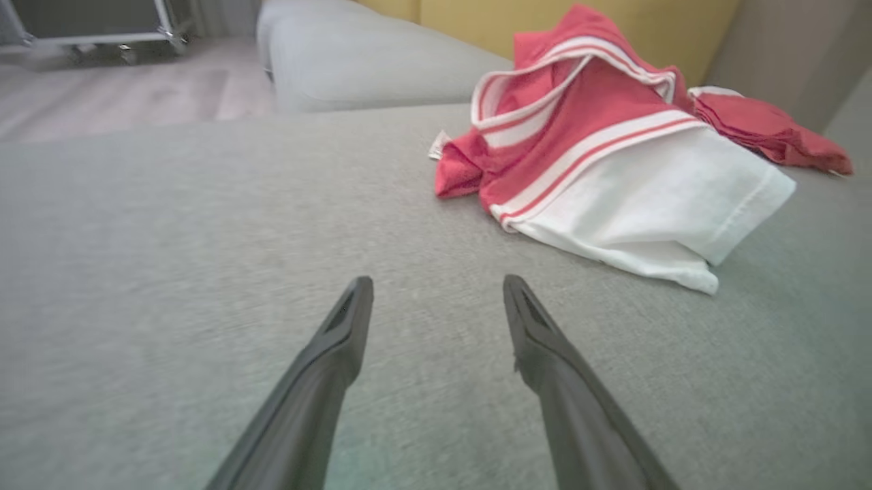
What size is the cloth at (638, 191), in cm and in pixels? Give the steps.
True size ≈ 17.8 cm
Edge pixels: (483, 78), (726, 255)
Size in pixels = √((726 − 483)² + (255 − 78)²) = 301 px
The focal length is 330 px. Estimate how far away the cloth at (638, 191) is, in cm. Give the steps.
Depth = focal length × true size / size in pixels = 330 × 17.8 / 301 = 19.5 cm
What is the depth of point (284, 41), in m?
0.907
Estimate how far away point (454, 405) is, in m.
0.128
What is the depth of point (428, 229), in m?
0.195
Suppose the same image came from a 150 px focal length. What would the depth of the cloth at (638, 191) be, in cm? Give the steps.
Depth = focal length × true size / size in pixels = 150 × 17.8 / 301 = 8.9 cm
